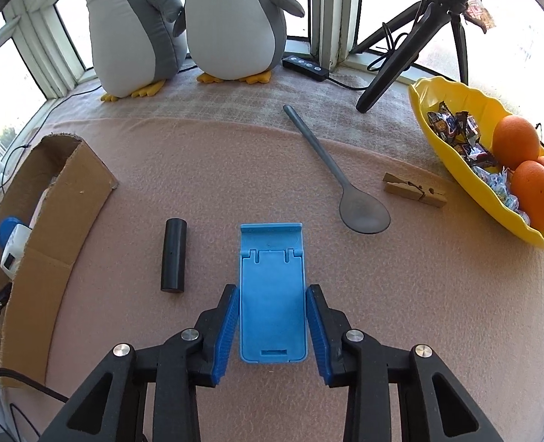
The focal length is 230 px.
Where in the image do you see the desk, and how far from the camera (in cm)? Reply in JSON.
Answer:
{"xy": [233, 165], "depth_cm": 19.7}

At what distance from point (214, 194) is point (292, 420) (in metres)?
0.18

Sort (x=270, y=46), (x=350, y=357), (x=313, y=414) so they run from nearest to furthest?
(x=350, y=357), (x=313, y=414), (x=270, y=46)

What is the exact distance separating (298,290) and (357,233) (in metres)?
0.07

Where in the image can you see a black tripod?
[414,40]

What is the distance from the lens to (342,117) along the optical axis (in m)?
0.22

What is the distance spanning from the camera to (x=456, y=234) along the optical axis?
153 millimetres

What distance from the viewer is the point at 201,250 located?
163 mm

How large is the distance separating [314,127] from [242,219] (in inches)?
4.71

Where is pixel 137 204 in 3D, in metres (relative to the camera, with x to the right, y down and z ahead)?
(-0.122, -0.017, 0.187)

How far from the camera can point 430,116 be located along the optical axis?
16.4cm

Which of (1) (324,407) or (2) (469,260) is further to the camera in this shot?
(2) (469,260)

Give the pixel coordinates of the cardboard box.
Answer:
(59, 218)

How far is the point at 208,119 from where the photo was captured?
0.23m

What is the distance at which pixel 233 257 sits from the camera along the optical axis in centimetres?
15.9

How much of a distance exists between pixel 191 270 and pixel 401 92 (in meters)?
0.33

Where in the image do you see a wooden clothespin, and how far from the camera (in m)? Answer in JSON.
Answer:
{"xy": [414, 189], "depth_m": 0.162}

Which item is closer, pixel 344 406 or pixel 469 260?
pixel 344 406

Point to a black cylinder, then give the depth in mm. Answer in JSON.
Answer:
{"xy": [173, 254], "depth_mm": 149}

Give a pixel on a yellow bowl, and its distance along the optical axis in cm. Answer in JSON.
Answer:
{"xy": [455, 157], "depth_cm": 12.8}

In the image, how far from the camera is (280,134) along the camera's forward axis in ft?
0.69

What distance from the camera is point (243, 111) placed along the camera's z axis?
0.23 meters

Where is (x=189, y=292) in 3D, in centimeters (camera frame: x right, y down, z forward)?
(-5.7, 4.9, 15.0)
